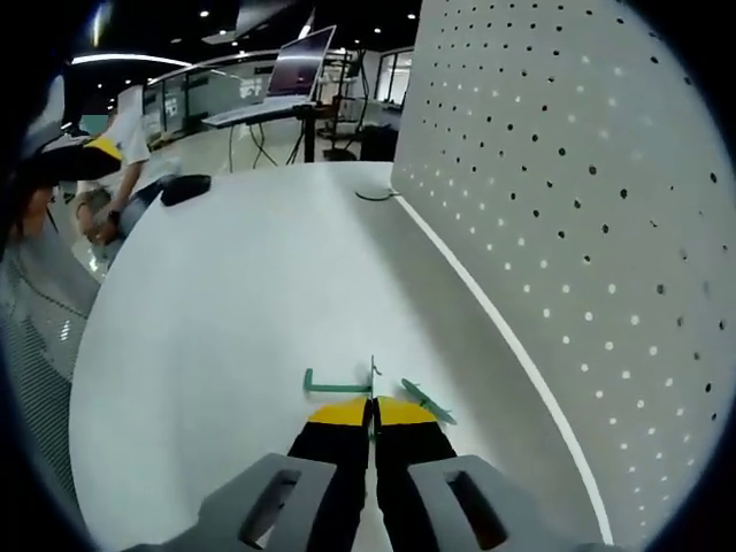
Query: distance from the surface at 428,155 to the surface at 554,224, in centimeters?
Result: Looks like 17.5 centimeters.
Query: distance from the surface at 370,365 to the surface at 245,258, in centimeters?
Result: Looks like 16.0 centimeters.
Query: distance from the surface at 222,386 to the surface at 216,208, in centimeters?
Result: Looks like 26.2 centimeters.
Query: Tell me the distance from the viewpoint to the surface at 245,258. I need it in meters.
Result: Estimated at 0.218 meters.
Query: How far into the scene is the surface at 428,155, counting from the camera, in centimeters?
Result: About 25.1 centimeters from the camera.
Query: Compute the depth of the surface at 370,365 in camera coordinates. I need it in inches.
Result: 6.3 inches, roughly.
